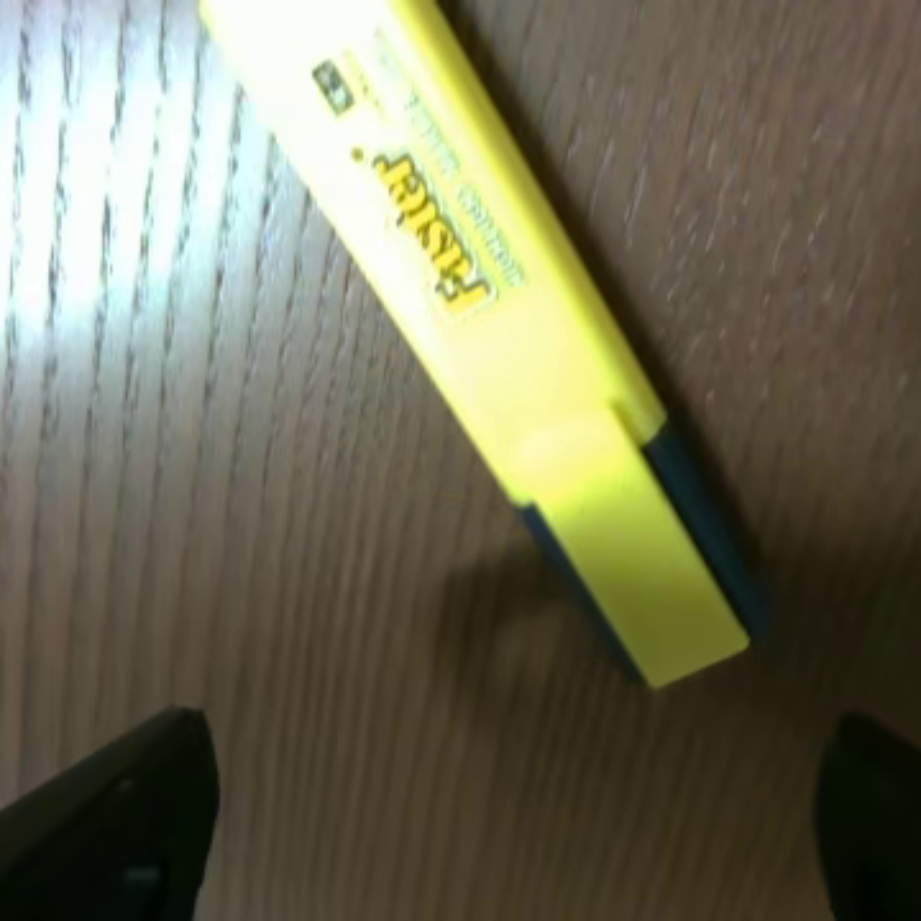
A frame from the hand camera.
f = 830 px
Compute the distance along the gripper's forward axis from the finger tips to the yellow highlighter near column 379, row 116. Report lengths in meters.
0.037 metres

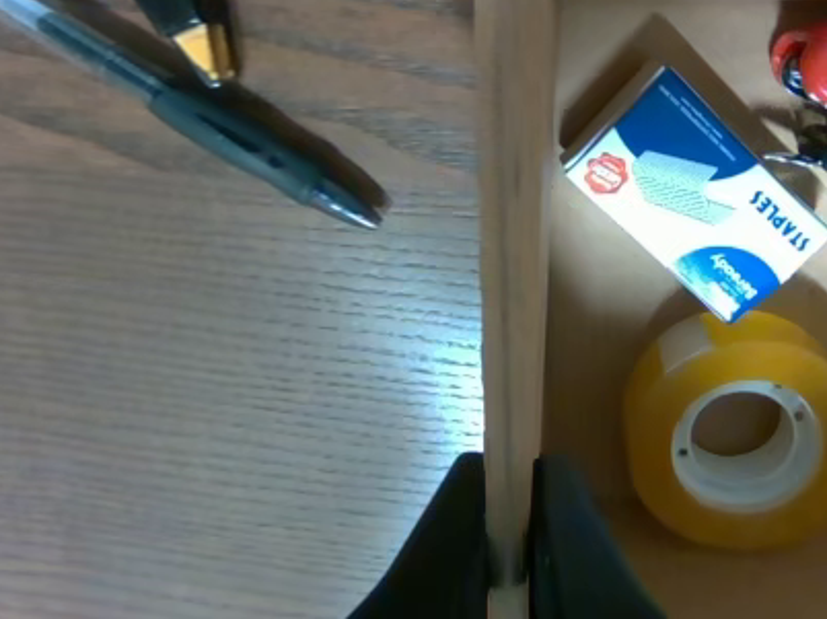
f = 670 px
Compute the distance along the gripper's forward axis from the finger tips to the box near column 659, row 163. Report lengths in meters.
0.056 metres

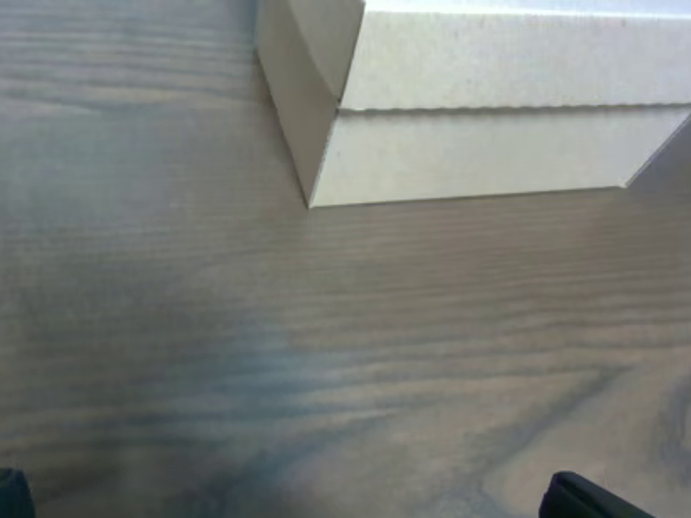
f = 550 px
Compute the distance along the gripper's forward axis from the finger tips to the box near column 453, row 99. Report lengths in meters.
0.161 metres

